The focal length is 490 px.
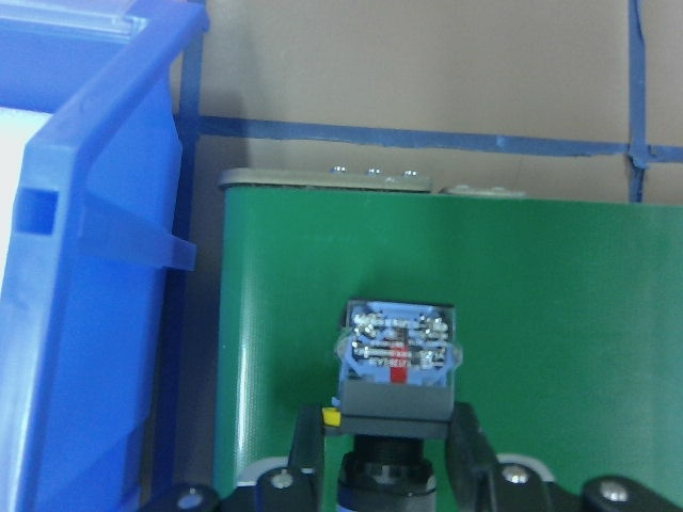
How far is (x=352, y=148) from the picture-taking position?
26.4cm

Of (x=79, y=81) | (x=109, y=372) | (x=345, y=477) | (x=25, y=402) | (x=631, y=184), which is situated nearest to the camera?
(x=25, y=402)

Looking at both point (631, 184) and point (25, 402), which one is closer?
point (25, 402)

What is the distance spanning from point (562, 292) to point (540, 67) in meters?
0.15

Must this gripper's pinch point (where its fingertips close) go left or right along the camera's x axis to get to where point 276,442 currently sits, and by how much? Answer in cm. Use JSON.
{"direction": "left", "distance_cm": 3.7}

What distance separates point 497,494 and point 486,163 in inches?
7.75

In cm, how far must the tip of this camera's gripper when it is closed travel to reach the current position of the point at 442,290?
5.9

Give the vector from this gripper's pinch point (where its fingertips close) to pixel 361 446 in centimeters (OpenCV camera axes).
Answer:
(-0.7, 0.0, -1.0)

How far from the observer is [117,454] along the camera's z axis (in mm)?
200

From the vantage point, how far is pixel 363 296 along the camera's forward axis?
0.612 ft

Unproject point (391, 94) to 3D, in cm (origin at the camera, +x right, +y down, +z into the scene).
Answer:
(2.5, -8.8, 26.7)

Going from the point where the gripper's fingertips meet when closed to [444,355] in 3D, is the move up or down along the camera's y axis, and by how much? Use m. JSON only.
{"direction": "up", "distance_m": 0.028}

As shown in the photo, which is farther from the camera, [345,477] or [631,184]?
[631,184]

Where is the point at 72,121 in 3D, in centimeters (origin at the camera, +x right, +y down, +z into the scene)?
(-6.9, -3.5, 12.5)

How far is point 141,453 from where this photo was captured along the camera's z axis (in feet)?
0.78

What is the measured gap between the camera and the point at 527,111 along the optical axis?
0.895 ft

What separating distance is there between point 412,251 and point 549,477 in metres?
0.09

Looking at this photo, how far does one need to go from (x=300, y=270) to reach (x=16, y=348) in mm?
95

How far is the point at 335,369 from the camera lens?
0.18 meters

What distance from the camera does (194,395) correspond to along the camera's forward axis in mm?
247

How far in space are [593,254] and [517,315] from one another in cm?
4.0

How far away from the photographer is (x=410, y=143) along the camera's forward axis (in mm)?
266

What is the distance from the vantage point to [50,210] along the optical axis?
11.4cm

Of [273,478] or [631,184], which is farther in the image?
[631,184]

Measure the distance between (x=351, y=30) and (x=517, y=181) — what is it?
12.2 centimetres

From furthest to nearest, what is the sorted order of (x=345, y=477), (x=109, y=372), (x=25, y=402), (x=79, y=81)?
(x=79, y=81) → (x=109, y=372) → (x=345, y=477) → (x=25, y=402)

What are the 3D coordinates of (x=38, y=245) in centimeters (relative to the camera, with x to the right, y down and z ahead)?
(-6.9, -0.3, 11.2)
